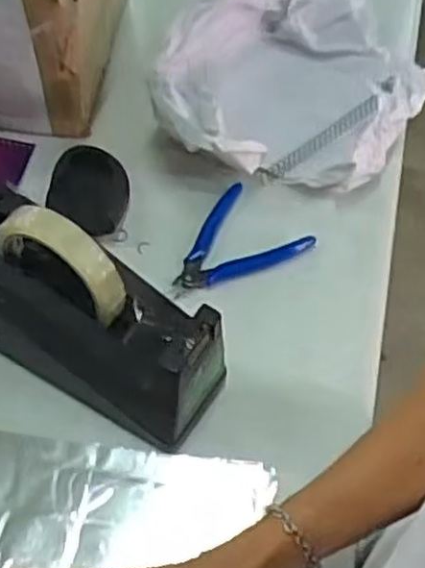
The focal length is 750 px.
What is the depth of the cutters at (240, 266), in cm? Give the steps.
Edges: (242, 190), (174, 285)
Physical size: about 9.7 cm
Size in the image = sqrt((242 - 174)^2 + (285 - 190)^2) = 117 px
Distance = focal length * physical size / size in the image = 750 * 9.7 / 117 = 62.2 cm
